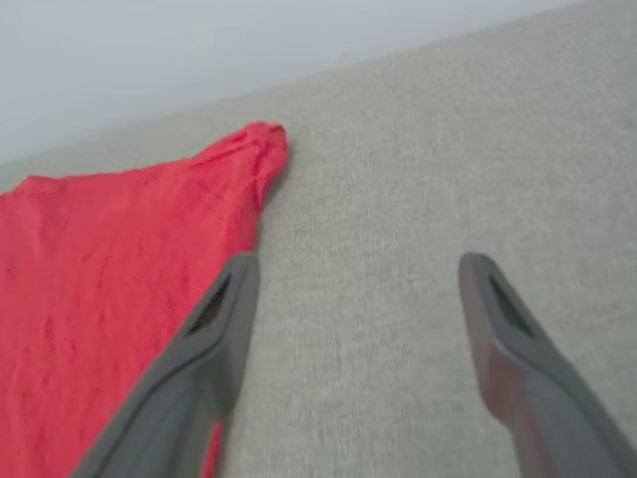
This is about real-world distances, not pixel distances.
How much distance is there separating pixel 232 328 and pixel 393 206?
7.33 inches

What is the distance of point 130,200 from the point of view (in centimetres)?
32.9

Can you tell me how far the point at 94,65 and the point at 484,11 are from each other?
421 millimetres

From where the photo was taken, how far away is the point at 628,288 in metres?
0.196

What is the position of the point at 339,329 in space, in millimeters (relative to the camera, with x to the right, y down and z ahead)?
(9, 40, 223)

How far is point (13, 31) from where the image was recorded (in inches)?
20.85

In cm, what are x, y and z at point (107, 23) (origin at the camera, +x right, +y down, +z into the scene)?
(-21.5, -22.0, 52.3)

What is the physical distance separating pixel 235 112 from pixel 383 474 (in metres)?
0.282

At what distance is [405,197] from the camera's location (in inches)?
10.33

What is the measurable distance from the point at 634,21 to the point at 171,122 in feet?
1.120

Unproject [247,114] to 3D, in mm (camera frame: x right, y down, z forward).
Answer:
(-51, -91, 372)

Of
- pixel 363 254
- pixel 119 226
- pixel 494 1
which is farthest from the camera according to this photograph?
pixel 494 1

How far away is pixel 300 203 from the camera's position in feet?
0.927

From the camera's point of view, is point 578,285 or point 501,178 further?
point 501,178

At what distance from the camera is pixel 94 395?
242 mm

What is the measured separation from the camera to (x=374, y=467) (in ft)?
0.603

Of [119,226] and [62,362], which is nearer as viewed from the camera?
[62,362]

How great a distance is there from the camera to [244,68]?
56.2cm

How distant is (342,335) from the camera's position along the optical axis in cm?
22.0

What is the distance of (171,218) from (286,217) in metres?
0.072

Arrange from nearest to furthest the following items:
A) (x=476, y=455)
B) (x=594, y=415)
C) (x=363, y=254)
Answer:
(x=594, y=415), (x=476, y=455), (x=363, y=254)

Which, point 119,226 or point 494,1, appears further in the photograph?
point 494,1

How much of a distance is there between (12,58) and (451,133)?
50.3 centimetres
